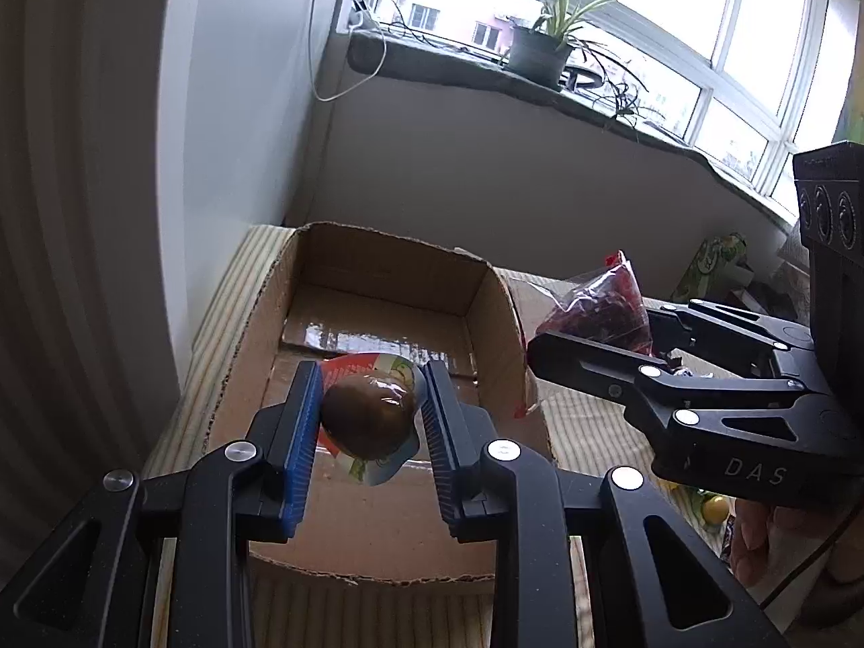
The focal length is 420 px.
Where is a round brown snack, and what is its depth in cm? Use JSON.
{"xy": [366, 412], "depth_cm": 10.6}
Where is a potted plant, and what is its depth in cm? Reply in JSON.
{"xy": [541, 48], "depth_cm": 74.0}
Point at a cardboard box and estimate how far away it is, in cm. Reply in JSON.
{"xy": [340, 290], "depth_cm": 36.1}
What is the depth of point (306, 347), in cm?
29.6
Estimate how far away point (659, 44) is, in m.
1.250
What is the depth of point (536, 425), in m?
0.211
